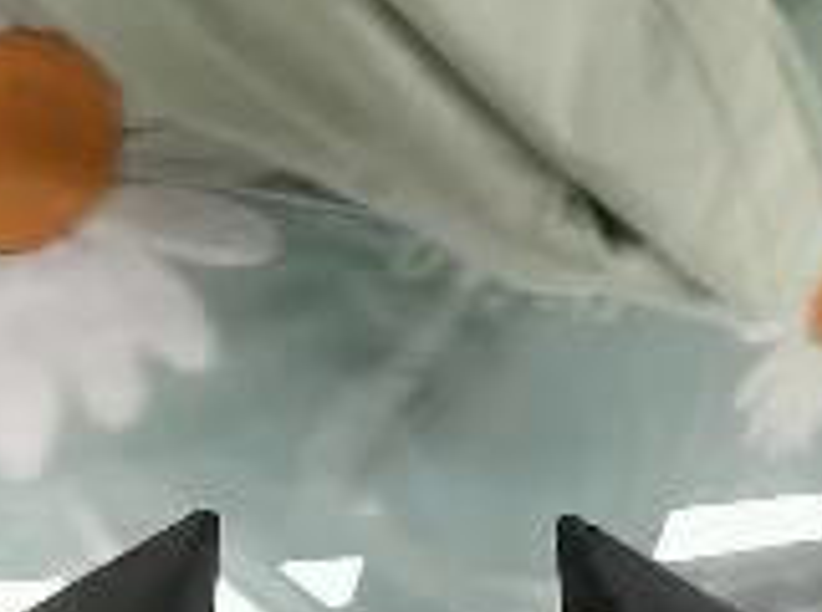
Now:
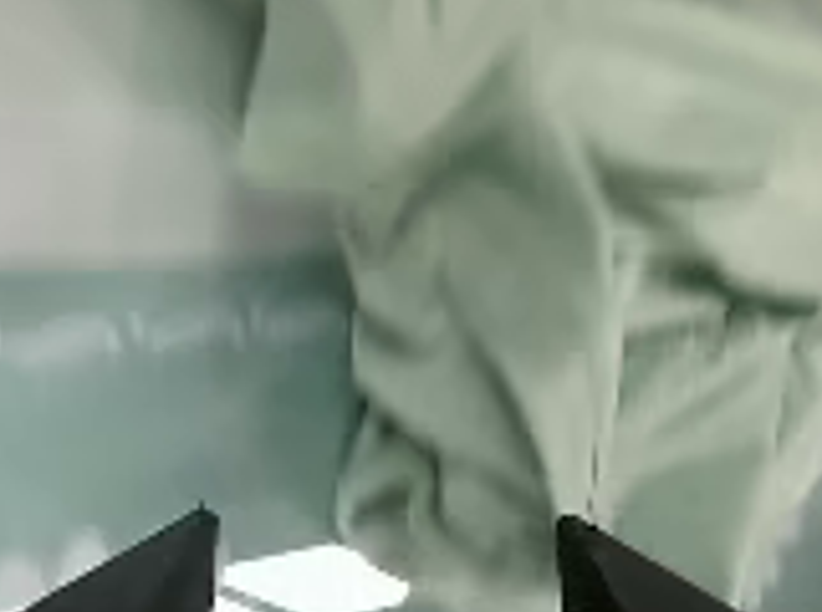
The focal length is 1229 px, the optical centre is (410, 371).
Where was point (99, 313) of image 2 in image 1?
out of view
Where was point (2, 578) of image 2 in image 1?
out of view
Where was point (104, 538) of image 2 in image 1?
out of view
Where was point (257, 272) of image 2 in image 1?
out of view
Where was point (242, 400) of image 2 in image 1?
out of view
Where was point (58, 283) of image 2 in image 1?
out of view
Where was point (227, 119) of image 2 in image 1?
out of view
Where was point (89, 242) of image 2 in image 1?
out of view
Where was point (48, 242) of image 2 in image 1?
out of view
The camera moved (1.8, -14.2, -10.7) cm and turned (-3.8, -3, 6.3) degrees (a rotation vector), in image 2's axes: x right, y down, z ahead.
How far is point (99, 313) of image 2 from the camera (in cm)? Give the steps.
In image 1: out of view, so can't triangulate
Estimated depth ≈ 27.5 cm
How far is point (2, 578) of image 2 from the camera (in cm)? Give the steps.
In image 1: out of view, so can't triangulate
Estimated depth ≈ 27.8 cm
